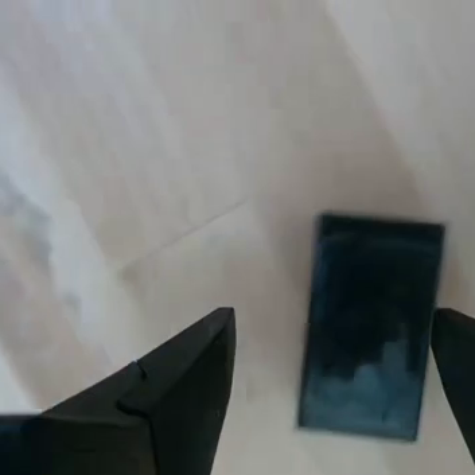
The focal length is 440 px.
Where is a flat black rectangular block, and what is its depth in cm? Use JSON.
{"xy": [370, 323], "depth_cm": 11.7}
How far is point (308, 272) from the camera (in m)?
0.130
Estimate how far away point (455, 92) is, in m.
0.121
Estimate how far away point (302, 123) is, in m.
0.124
